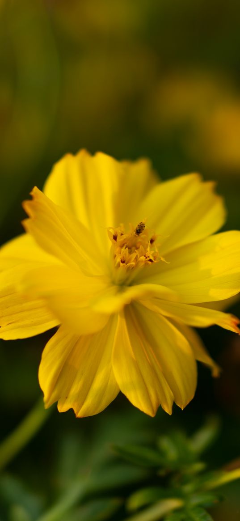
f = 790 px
* **grip width for the flower petal at pixel (100,189) (cm):** 1.9
* **camera range to the flower petal at pixel (100,189) (cm):** 16.5
